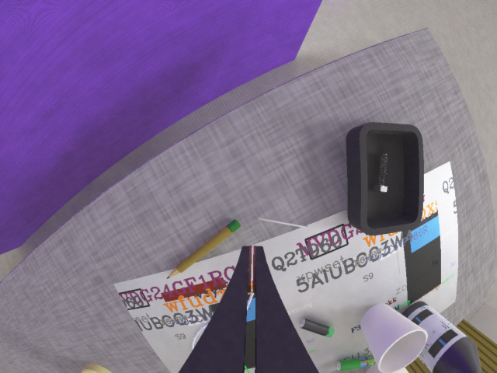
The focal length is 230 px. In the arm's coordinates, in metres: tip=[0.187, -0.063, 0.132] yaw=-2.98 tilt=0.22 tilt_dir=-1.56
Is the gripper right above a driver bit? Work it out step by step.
Driver bit: at (283, 222)
Going straight down, the gripper lands at: (249, 212)
Error right in the picture ≈ 0.037 m
Error up in the picture ≈ -0.011 m
Picture right, in the arm's axes = (cos(yaw), sin(yaw)) = (cos(-2.98), sin(-2.98)) = (-0.987, -0.161)
Picture up, in the arm's axes = (-sin(yaw), cos(yaw)) = (0.161, -0.987)
Move = error right * picture right + error up * picture up = 0.037 * (-0.987, -0.161) + (-0.011) * (0.161, -0.987) = (-0.038, 0.005) m
Target = tip + move = (0.187, -0.063) + (-0.038, 0.005) = (0.149, -0.058) m
Distance to move = sqrt((-0.038)^2 + 0.005^2) = 0.038 m
Lined up (within 0.02 m)? 0.038 >= 0.02, so no
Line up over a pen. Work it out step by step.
Pen: at (206, 247)
Going straight down, the gripper lands at: (249, 212)
Error right in the picture ≈ -0.047 m
Error up in the picture ≈ -0.038 m
Picture right, in the arm's axes = (cos(yaw), sin(yaw)) = (cos(-2.98), sin(-2.98)) = (-0.987, -0.161)
Picture up, in the arm's axes = (-sin(yaw), cos(yaw)) = (0.161, -0.987)
Move = error right * picture right + error up * picture up = -0.047 * (-0.987, -0.161) + (-0.038) * (0.161, -0.987) = (0.040, 0.045) m
Target = tip + move = (0.187, -0.063) + (0.040, 0.045) = (0.227, -0.018) m
Distance to move = sqrt(0.040^2 + 0.045^2) = 0.060 m
Lined up before moving (within 0.02 m)? 0.060 >= 0.02, so no
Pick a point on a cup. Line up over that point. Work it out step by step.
Cup: at (389, 331)
Going straight down, the gripper lands at: (249, 212)
Error right in the picture ≈ 0.167 m
Error up in the picture ≈ -0.137 m
Picture right, in the arm's axes = (cos(yaw), sin(yaw)) = (cos(-2.98), sin(-2.98)) = (-0.987, -0.161)
Picture up, in the arm's axes = (-sin(yaw), cos(yaw)) = (0.161, -0.987)
Move = error right * picture right + error up * picture up = 0.167 * (-0.987, -0.161) + (-0.137) * (0.161, -0.987) = (-0.187, 0.108) m
Target = tip + move = (0.187, -0.063) + (-0.187, 0.108) = (0.000, 0.045) m
Distance to move = sqrt((-0.187)^2 + 0.108^2) = 0.216 m
Lined up before moving (within 0.02 m)? 0.216 >= 0.02, so no
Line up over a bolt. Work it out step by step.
Bolt: at (381, 174)
Going straight down, the gripper lands at: (249, 212)
Error right in the picture ≈ 0.151 m
Error up in the picture ≈ 0.045 m
Picture right, in the arm's axes = (cos(yaw), sin(yaw)) = (cos(-2.98), sin(-2.98)) = (-0.987, -0.161)
Picture up, in the arm's axes = (-sin(yaw), cos(yaw)) = (0.161, -0.987)
Move = error right * picture right + error up * picture up = 0.151 * (-0.987, -0.161) + 0.045 * (0.161, -0.987) = (-0.142, -0.069) m
Target = tip + move = (0.187, -0.063) + (-0.142, -0.069) = (0.045, -0.132) m
Distance to move = sqrt((-0.142)^2 + (-0.069)^2) = 0.158 m
Lined up before moving (within 0.02 m)? 0.158 >= 0.02, so no
